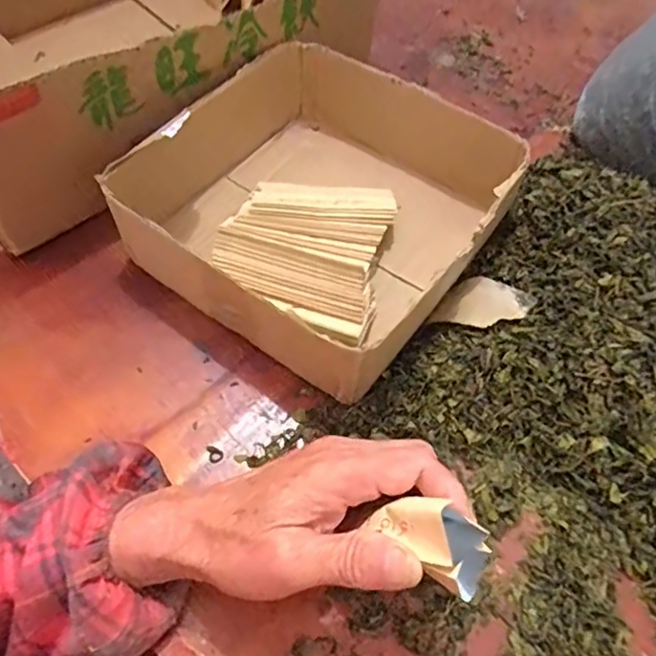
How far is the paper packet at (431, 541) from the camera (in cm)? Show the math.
Endpoints: (373, 513), (476, 592)
Actual size ≈ 6.0 cm
Apparent size = √((476 - 373)² + (592 - 513)²) = 130 px
Focal length ≈ 580 px
Depth = focal length · actual size / apparent size = 580 · 6.0 / 130 = 26.8 cm
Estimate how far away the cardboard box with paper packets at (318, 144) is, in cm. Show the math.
Endpoints: (109, 165), (390, 365)
Actual size ≈ 25.7 cm
Apparent size = √((390 - 109)² + (365 - 165)²) = 345 px
Depth = focal length · actual size / apparent size = 580 · 25.7 / 345 = 43.2 cm
